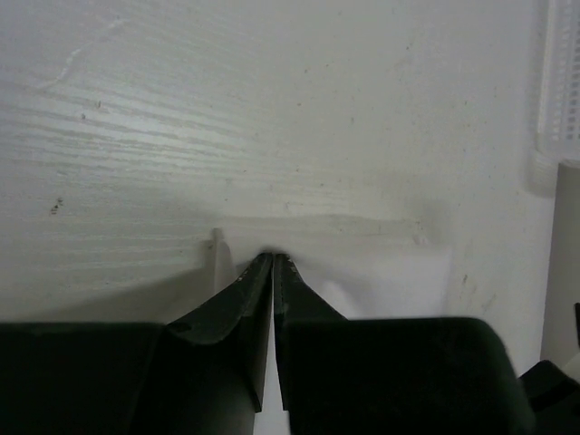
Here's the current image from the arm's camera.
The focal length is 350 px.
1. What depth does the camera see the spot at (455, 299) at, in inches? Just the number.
12.6
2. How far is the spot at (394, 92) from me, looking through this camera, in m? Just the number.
0.222
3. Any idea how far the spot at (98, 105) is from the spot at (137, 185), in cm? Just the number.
2.7
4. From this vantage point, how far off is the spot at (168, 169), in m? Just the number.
0.127
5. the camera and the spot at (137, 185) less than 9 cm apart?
No
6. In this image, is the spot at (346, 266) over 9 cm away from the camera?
Yes
